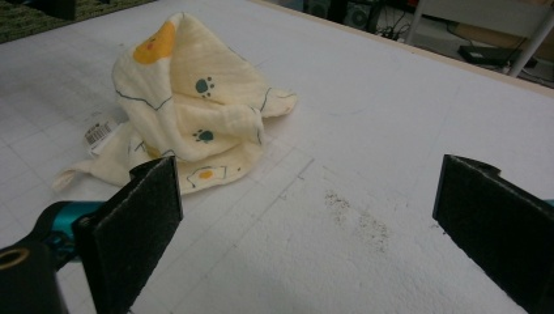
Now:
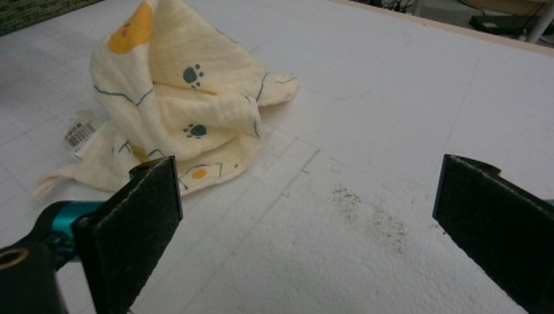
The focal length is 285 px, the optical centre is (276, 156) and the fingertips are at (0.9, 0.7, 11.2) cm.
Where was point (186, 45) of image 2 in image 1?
[200, 59]
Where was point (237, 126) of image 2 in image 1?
[242, 133]
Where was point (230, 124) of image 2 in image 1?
[236, 131]
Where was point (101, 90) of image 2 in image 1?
[123, 95]
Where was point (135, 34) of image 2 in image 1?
[159, 48]
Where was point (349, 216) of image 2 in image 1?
[338, 218]
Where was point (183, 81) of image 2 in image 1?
[195, 91]
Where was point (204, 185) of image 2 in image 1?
[209, 184]
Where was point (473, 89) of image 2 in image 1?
[453, 113]
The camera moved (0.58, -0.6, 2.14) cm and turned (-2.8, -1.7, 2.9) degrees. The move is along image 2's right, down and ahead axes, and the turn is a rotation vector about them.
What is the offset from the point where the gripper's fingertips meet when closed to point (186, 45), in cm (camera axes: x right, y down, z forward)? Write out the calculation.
Match in image 1: (200, 59)
Lens distortion: small
With the camera's turn undone = (200, 59) rotated by (2.8, 1.7, -2.9) degrees = (203, 48)
Disparity in x = 203 − 186 = 17 px
Pixels from centre = 203 − 276 = -73 px
Depth = (focal length × move right − pixels from centre × move ahead) / disparity = (285 × 0.58 − (-73) × 2.14) / 17 = (165.3 − (-156.22)) / 17 = 321.52 / 17 = 18.9 cm
Right of the camera = (x − centre x) × depth / focal length = (186 − 276) × 18.9 / 285 = -6.0 cm
Down from the camera = (y − centre y) × depth / focal length = (45 − 156) × 18.9 / 285 = -7.4 cm
Offset = (right, down, depth) − fingertips = (-6.0, -7.4, 18.9) − (0.9, 0.7, 11.2) = (-6.9, -8.1, 7.7) cm
Between the fingers? no
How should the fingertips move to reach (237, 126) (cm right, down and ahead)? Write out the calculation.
Match in image 1: (242, 133)
Lens distortion: small
With the camera's turn undone = (242, 133) rotated by (2.8, 1.7, -2.9) degrees = (249, 121)
Disparity in x = 249 − 237 = 12 px
Pixels from centre = 249 − 276 = -27 px
Depth = (focal length × move right − pixels from centre × move ahead) / disparity = (285 × 0.58 − (-27) × 2.14) / 12 = (165.3 − (-57.78)) / 12 = 223.08 / 12 = 18.6 cm
Right of the camera = (x − centre x) × depth / focal length = (237 − 276) × 18.6 / 285 = -2.5 cm
Down from the camera = (y − centre y) × depth / focal length = (126 − 156) × 18.6 / 285 = -2.0 cm
Offset = (right, down, depth) − fingertips = (-2.5, -2.0, 18.6) − (0.9, 0.7, 11.2) = (-3.4, -2.7, 7.4) cm
Between the fingers? no
